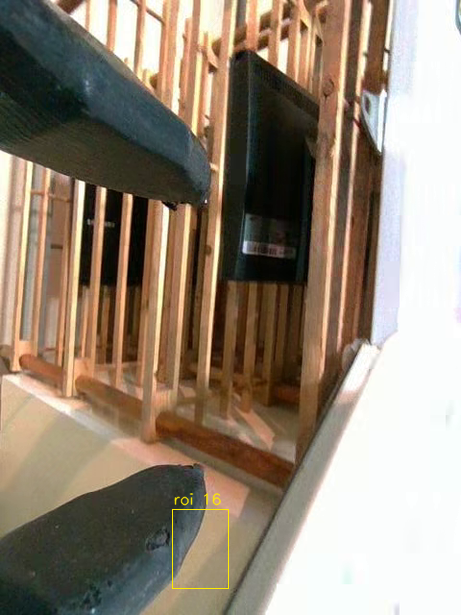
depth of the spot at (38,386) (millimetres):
640
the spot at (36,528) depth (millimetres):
78
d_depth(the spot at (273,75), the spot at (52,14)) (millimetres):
408
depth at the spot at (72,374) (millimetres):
589
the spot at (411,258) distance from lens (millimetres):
294
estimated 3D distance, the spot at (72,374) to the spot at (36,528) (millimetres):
556
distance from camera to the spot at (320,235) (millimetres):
288
